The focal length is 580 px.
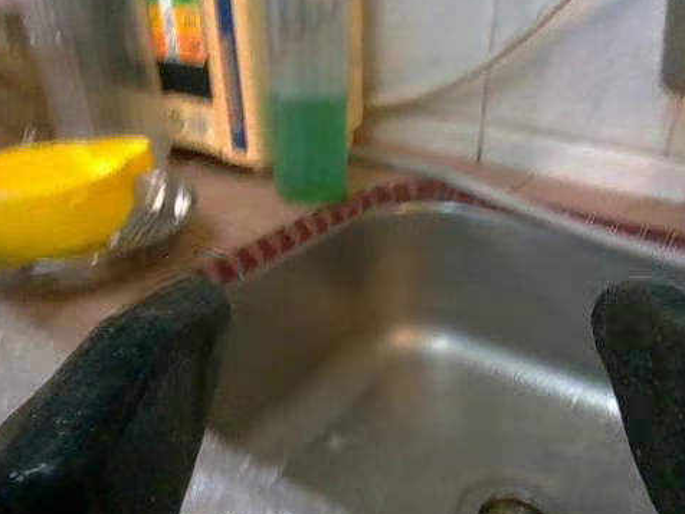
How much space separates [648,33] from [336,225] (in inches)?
10.88

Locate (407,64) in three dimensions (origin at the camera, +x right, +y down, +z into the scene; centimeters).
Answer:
(6.3, -18.5, 55.5)

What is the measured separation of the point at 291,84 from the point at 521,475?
32.6 cm

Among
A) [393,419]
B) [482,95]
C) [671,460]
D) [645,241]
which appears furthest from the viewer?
[482,95]

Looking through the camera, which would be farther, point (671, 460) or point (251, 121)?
point (251, 121)

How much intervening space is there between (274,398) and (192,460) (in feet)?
1.162

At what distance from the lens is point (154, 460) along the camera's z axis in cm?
7.1

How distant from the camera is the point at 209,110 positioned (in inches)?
19.05

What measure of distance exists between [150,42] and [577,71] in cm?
35.3

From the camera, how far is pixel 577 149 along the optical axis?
0.486 m

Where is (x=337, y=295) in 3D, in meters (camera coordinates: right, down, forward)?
(-0.004, 0.031, 0.466)

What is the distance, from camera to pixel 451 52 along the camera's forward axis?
0.526m

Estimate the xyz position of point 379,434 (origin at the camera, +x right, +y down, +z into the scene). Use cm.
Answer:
(2.9, 13.9, 44.9)

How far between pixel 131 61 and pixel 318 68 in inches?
7.01

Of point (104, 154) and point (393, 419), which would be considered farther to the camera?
point (393, 419)

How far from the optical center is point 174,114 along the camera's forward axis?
20.27 inches

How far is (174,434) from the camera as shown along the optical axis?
76mm

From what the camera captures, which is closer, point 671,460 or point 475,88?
point 671,460

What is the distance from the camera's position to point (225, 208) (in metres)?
0.449

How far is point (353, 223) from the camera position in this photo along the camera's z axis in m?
0.461

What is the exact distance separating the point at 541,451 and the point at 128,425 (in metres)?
0.419

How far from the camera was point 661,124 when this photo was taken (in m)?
0.440

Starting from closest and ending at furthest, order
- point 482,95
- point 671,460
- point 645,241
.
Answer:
point 671,460
point 645,241
point 482,95
